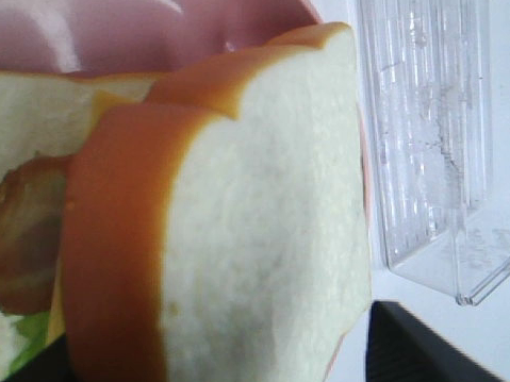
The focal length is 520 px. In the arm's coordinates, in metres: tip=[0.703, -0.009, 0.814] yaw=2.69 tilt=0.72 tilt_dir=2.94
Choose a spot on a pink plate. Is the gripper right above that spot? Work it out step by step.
Pink plate: at (30, 20)
Where the gripper would land: (242, 340)
Gap right in the picture: about -0.016 m
Gap up in the picture: about 0.074 m
Picture right, in the arm's axes = (cos(yaw), sin(yaw)) = (cos(2.69), sin(2.69)) = (-0.900, 0.436)
Picture up, in the arm's axes = (-sin(yaw), cos(yaw)) = (-0.436, -0.900)
Move = gap right * picture right + gap up * picture up = -0.016 * (-0.900, 0.436) + 0.074 * (-0.436, -0.900) = (-0.018, -0.074) m
Goal = tip + move = (0.703, -0.009) + (-0.018, -0.074) = (0.685, -0.083) m
Length of the move = sqrt((-0.018)^2 + (-0.074)^2) = 0.076 m
Lined up (within 0.02 m)? 0.076 >= 0.02, so no
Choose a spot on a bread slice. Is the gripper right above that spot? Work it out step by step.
Bread slice: at (215, 256)
Where the gripper would land: (242, 340)
Gap right in the picture: about -0.024 m
Gap up in the picture: about 0.029 m
Picture right, in the arm's axes = (cos(yaw), sin(yaw)) = (cos(2.69), sin(2.69)) = (-0.900, 0.436)
Picture up, in the arm's axes = (-sin(yaw), cos(yaw)) = (-0.436, -0.900)
Move = gap right * picture right + gap up * picture up = -0.024 * (-0.900, 0.436) + 0.029 * (-0.436, -0.900) = (0.009, -0.037) m
Goal = tip + move = (0.703, -0.009) + (0.009, -0.037) = (0.712, -0.046) m
Length of the move = sqrt(0.009^2 + (-0.037)^2) = 0.038 m
Lined up (within 0.02 m)? 0.038 >= 0.02, so no
